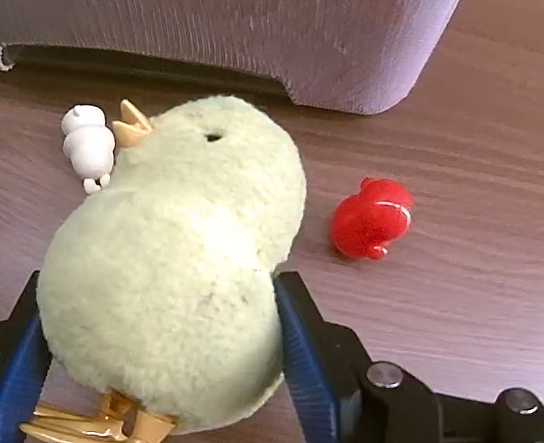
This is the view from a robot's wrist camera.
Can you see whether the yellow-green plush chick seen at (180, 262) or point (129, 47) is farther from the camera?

I think point (129, 47).

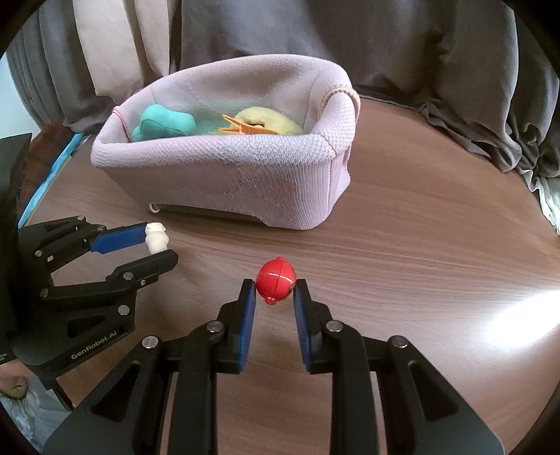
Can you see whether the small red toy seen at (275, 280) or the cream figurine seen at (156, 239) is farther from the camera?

I think the cream figurine.

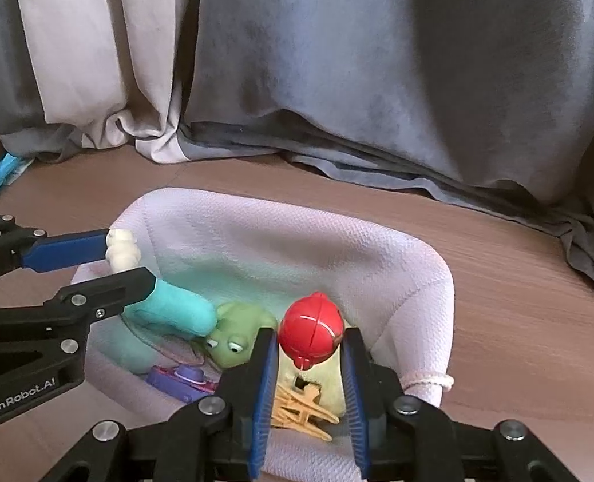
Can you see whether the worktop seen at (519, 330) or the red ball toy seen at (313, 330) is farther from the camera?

I think the worktop.

